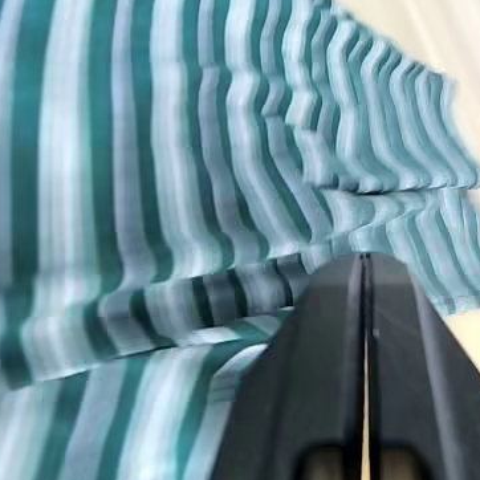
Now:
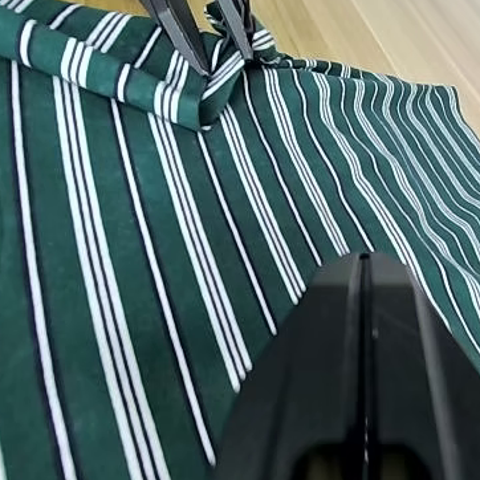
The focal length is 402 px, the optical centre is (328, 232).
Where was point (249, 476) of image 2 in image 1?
on the gripper
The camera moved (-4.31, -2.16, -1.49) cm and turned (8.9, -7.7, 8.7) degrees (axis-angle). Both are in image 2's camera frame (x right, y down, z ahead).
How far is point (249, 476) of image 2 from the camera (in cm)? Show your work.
In image 1: it moves with the camera, so can't triangulate
Depth by eye ≈ 5.5 cm
